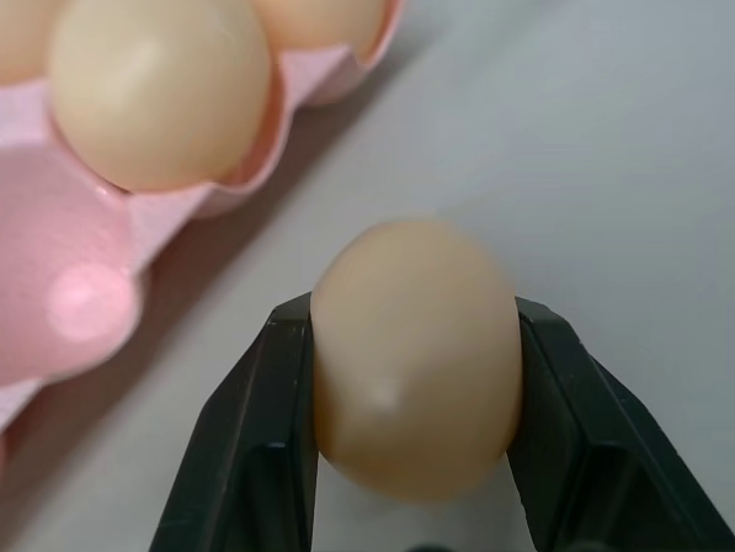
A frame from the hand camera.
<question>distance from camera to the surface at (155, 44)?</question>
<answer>around 3.3 in</answer>
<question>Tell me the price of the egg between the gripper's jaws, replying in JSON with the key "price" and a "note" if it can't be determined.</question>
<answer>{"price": null, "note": "The price can't be told from the photo."}</answer>
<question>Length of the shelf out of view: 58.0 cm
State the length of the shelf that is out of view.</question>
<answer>The shelf is 58.0 cm long.</answer>
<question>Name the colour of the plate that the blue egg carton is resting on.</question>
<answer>The carton is pink, and no plate is visible.</answer>
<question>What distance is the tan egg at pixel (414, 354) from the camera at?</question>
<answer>around 2.7 in</answer>
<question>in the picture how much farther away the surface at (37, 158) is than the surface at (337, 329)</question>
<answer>around 0.8 in</answer>
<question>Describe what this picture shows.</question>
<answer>A gripper with dark jaws holds an egg above a pale grey surface, beside a pink carton containing more eggs.</answer>
